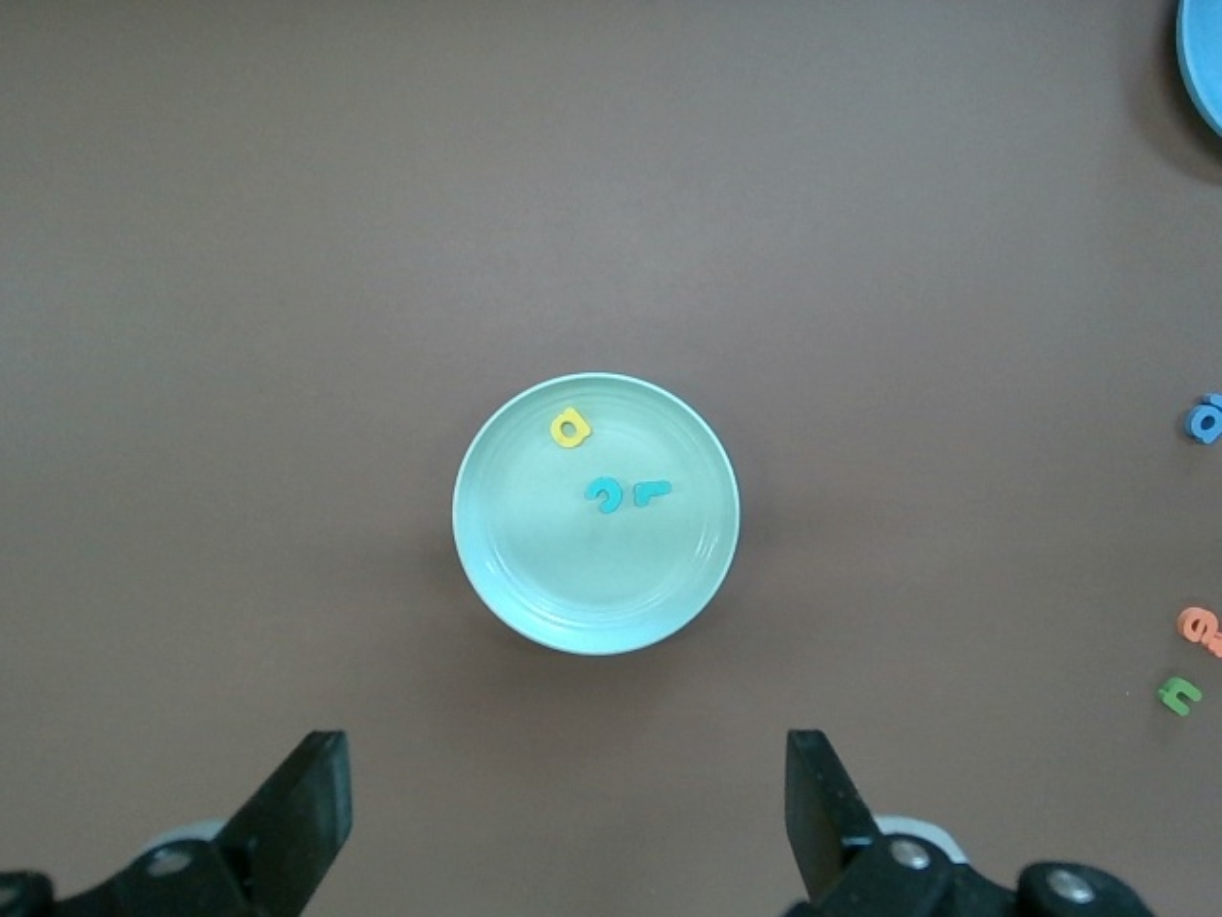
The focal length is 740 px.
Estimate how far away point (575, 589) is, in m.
0.536
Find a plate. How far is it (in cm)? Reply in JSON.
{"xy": [596, 491], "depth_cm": 52.6}
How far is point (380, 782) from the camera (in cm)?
55.7
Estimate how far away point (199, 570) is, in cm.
53.6
